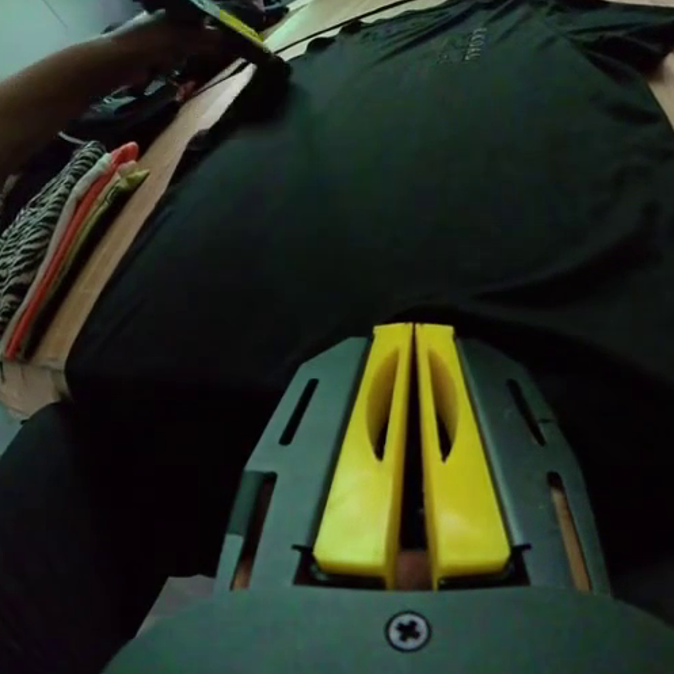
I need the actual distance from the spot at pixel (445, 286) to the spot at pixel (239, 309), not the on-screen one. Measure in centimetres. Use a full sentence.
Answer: The estimated distance from the spot at pixel (239, 309) to the spot at pixel (445, 286) is 15.5 centimetres.
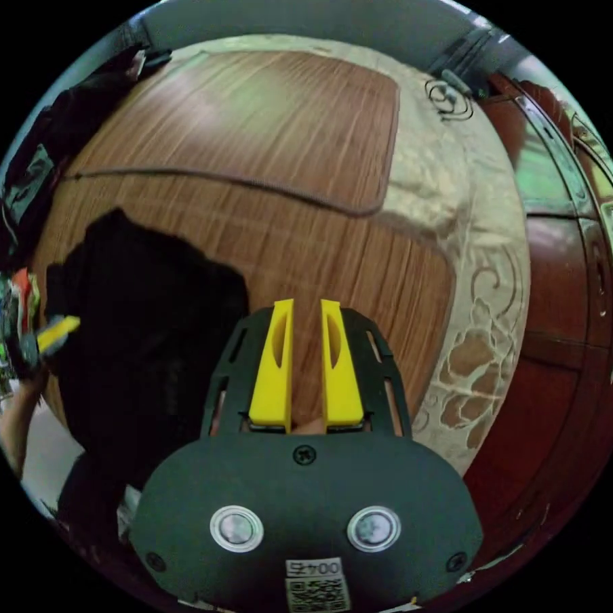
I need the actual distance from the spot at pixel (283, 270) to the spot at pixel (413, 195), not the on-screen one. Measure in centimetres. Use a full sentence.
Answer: The estimated distance from the spot at pixel (413, 195) to the spot at pixel (283, 270) is 25.0 centimetres.
